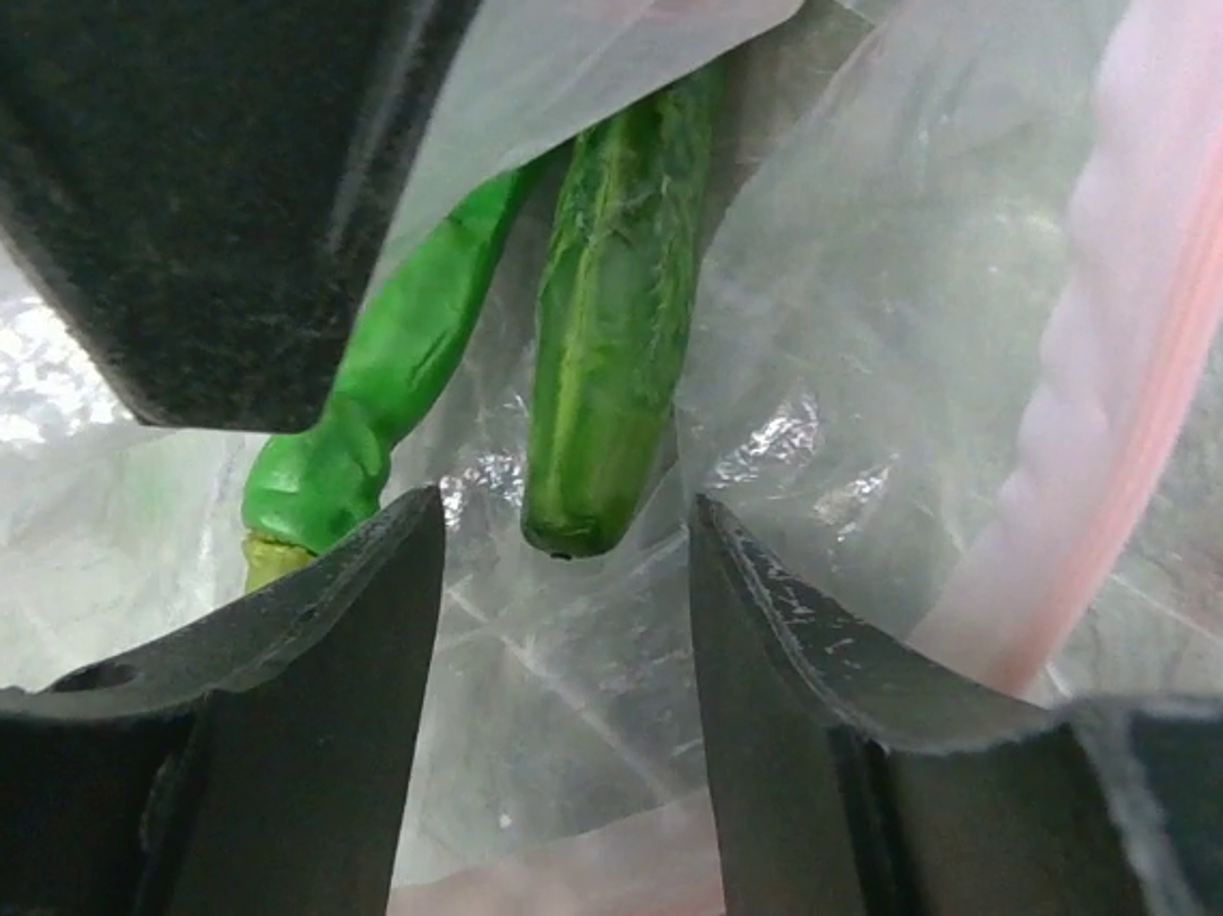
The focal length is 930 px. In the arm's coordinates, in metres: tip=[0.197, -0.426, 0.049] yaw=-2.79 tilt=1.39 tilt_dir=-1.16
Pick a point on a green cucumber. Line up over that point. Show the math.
Green cucumber: at (615, 302)
Where the gripper would land: (565, 514)
Error right in the picture ≈ 0.011 m
Error up in the picture ≈ 0.034 m
Picture right, in the arm's axes = (cos(yaw), sin(yaw)) = (cos(-2.79), sin(-2.79)) = (-0.939, -0.344)
Picture up, in the arm's axes = (-sin(yaw), cos(yaw)) = (0.344, -0.939)
Move = error right * picture right + error up * picture up = 0.011 * (-0.939, -0.344) + 0.034 * (0.344, -0.939) = (0.001, -0.036) m
Target = tip + move = (0.197, -0.426) + (0.001, -0.036) = (0.198, -0.462) m
Length of the move = sqrt(0.001^2 + (-0.036)^2) = 0.036 m
Lined up before the move (within 0.02 m)? 0.036 >= 0.02, so no
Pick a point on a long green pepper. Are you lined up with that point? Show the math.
Long green pepper: at (319, 476)
Where the gripper would land: (565, 514)
Error right in the picture ≈ -0.037 m
Error up in the picture ≈ 0.005 m
Picture right, in the arm's axes = (cos(yaw), sin(yaw)) = (cos(-2.79), sin(-2.79)) = (-0.939, -0.344)
Picture up, in the arm's axes = (-sin(yaw), cos(yaw)) = (0.344, -0.939)
Move = error right * picture right + error up * picture up = -0.037 * (-0.939, -0.344) + 0.005 * (0.344, -0.939) = (0.036, 0.008) m
Target = tip + move = (0.197, -0.426) + (0.036, 0.008) = (0.233, -0.418) m
Length of the move = sqrt(0.036^2 + 0.008^2) = 0.037 m
Lined up (within 0.02 m)? 0.037 >= 0.02, so no
